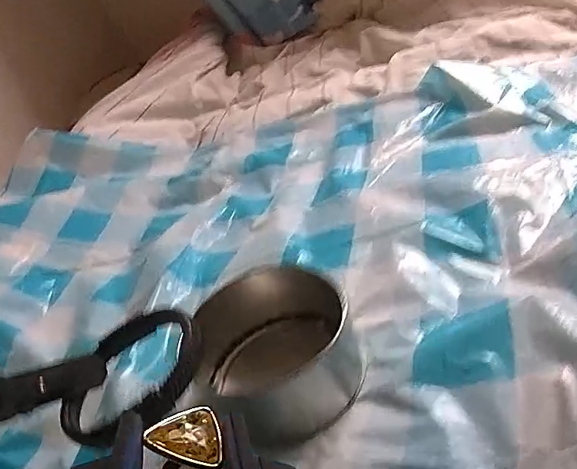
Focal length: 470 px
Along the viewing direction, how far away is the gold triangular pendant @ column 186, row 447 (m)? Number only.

0.119

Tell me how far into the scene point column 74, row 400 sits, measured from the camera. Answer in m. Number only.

0.199

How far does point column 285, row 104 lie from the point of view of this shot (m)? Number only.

0.699

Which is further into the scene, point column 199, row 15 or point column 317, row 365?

point column 199, row 15

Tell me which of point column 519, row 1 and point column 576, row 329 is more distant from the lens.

point column 519, row 1

